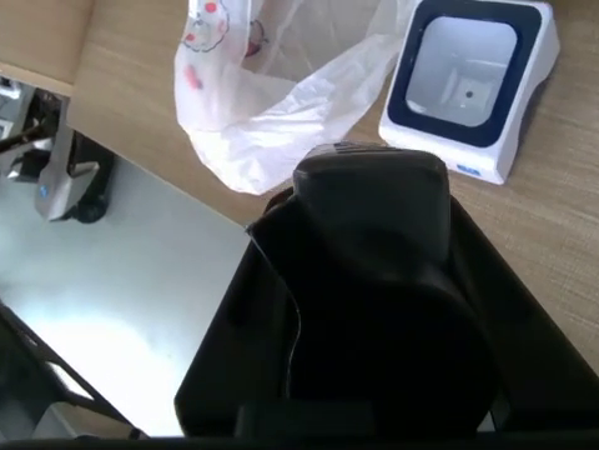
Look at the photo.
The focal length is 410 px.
Quick one: depth of the point at x=326, y=230? The depth is 8.7 cm.
Less than 100 cm between the lens and the point at x=45, y=251? Return a boolean. false
How big is the depth gap between the point at x=19, y=190 and the point at x=563, y=286? Approximately 213.8 cm.
ok so the point at x=472, y=236 and the point at x=106, y=369, which one is further away from the camera in this shot The point at x=106, y=369 is more distant.
